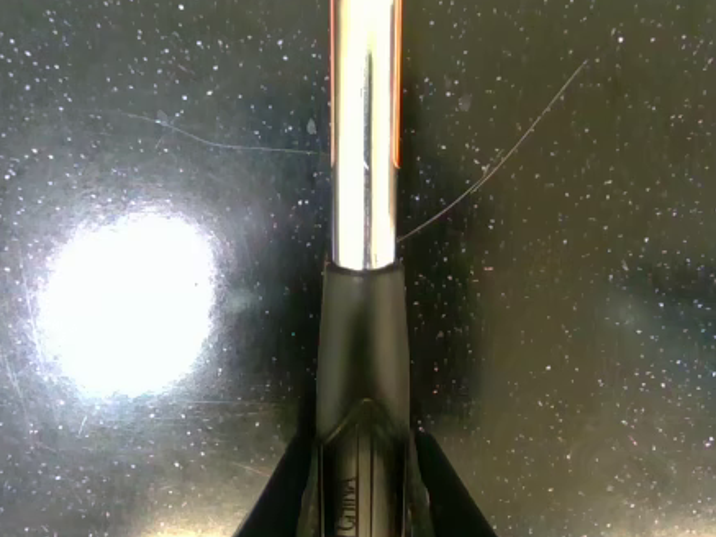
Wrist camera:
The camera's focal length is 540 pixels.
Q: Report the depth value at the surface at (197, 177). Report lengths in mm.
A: 86
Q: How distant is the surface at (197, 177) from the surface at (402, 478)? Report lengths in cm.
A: 6.0
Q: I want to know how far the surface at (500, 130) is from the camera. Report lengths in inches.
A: 3.4
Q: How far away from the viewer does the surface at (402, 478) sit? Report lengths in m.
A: 0.088
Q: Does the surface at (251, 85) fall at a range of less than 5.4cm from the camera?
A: no
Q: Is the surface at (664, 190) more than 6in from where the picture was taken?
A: no
